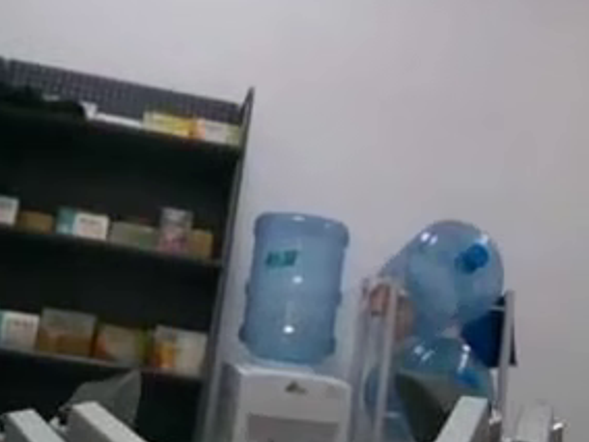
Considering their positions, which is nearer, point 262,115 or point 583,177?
point 262,115

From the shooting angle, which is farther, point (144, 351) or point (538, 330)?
point (538, 330)

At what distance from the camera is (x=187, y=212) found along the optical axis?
74.93 inches

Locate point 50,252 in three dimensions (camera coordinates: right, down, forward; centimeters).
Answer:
(-72.0, 9.2, 196.1)

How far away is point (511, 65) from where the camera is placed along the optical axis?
92.34 inches

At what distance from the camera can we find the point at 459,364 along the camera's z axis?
1846 mm

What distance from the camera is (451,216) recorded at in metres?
2.252

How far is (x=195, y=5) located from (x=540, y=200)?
1.293 metres

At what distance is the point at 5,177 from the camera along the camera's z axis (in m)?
1.905

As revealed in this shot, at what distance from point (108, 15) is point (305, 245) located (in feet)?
3.126

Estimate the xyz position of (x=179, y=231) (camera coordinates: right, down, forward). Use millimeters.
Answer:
(-326, 29, 1897)

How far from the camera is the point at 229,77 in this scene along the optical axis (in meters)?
2.128

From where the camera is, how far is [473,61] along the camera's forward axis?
7.603 ft

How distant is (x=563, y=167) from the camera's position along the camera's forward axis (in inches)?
92.72

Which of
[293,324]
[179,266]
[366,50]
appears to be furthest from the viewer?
[366,50]

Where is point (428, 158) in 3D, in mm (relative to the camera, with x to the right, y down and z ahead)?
(429, -201, 2253)

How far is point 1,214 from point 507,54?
169.2 cm

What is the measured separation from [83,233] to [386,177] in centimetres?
96.4

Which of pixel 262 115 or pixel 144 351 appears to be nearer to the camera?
pixel 144 351

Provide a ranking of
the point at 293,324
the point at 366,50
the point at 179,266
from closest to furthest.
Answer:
the point at 293,324 → the point at 179,266 → the point at 366,50

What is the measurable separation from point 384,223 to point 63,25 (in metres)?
1.169

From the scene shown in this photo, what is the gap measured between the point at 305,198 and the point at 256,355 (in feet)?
1.835

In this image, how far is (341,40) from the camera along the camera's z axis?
2222 mm
